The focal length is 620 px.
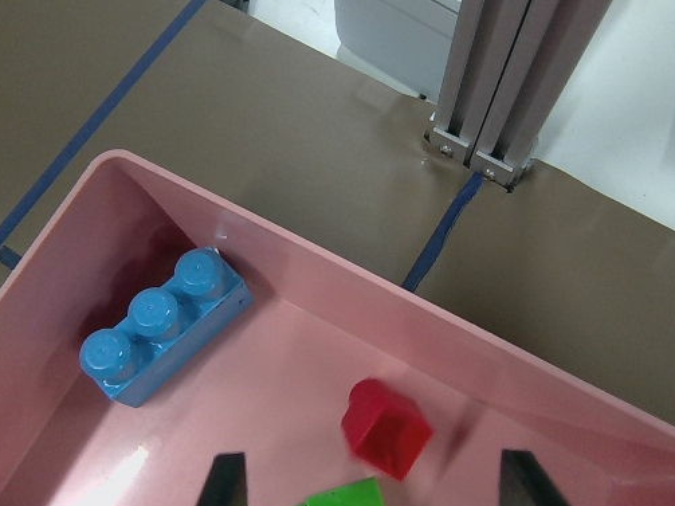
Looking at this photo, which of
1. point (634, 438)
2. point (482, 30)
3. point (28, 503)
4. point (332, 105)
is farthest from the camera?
point (332, 105)

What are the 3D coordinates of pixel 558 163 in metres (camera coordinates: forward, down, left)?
(0.480, -0.069, -0.169)

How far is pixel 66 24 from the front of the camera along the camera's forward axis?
452mm

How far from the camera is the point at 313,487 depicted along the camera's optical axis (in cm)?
34.3

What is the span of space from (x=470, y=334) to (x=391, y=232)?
0.440 feet

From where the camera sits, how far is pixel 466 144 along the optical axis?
0.38 meters

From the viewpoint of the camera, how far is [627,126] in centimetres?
48.9

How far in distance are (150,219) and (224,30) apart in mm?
171

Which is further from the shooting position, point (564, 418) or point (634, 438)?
point (564, 418)

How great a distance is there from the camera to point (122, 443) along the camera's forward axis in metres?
0.35

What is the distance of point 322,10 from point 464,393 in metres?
0.33

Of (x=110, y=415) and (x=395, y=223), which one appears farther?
(x=395, y=223)

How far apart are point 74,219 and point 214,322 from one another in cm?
9.7

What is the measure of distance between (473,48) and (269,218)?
0.16 m

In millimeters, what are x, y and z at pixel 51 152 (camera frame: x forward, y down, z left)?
(418, -68, 193)

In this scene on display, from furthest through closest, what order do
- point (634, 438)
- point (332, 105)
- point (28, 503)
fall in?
point (332, 105) → point (28, 503) → point (634, 438)

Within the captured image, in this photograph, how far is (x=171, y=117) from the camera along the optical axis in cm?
42.3

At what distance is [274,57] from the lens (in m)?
0.44

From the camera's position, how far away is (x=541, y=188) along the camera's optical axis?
0.40 m

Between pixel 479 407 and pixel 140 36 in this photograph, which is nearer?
pixel 479 407

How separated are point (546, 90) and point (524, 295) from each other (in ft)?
0.41

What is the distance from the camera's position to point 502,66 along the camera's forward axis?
0.31 m

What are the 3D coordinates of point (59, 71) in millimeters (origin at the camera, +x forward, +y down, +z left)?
(439, -129, 197)
